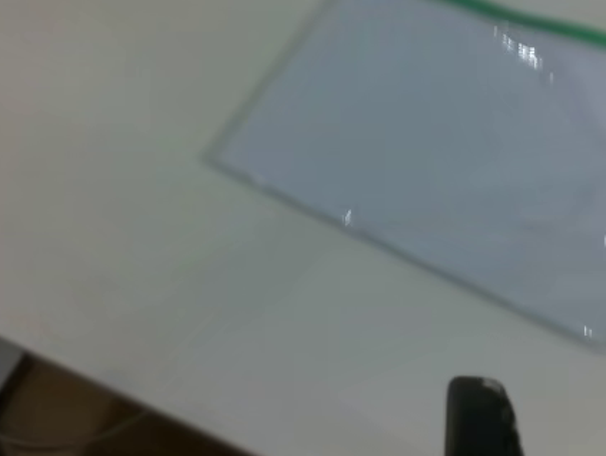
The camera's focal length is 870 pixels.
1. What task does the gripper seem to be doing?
It seems to be working near a plastic pouch on a pale table, perhaps to pick it up.
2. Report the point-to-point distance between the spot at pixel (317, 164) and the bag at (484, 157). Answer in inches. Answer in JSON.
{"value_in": 4.8}
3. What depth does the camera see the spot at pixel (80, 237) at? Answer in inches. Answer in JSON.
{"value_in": 24.8}
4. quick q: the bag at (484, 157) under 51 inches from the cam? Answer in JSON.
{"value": true}
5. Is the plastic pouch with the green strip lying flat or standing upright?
Lying flat
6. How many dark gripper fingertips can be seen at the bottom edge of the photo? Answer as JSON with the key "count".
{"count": 1}
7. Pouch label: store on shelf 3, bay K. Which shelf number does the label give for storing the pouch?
Shelf 3
